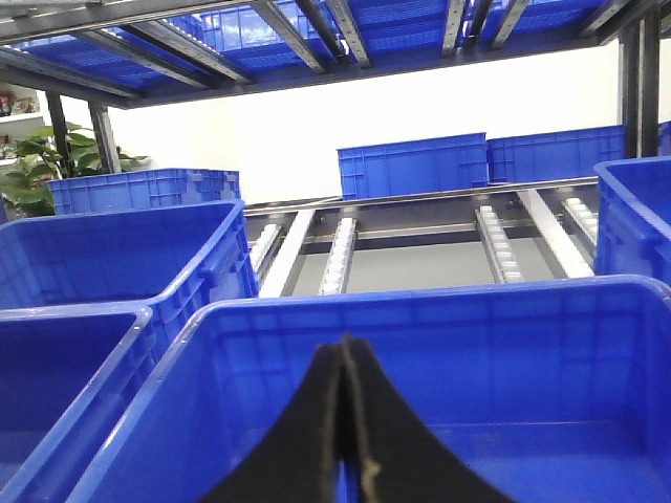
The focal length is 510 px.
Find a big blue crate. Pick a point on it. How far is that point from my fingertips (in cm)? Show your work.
Where the fingertips would meet: at (345, 381), depth ≈ 11.7 cm
Big blue crate: at (434, 165), depth ≈ 151.5 cm
Forward = object depth − fingertip depth = 151.5 − 11.7 = 139.8 cm
Right of the fingertips ≈ 29.7 cm
Down from the fingertips ≈ -25.1 cm
Total distance = √(forward² + right² + down²) = √(139.8² + 29.7² + (-25.1)²) = 145.1 cm
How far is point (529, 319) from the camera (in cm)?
48.1
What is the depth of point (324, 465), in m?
0.069
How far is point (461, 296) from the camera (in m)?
0.480
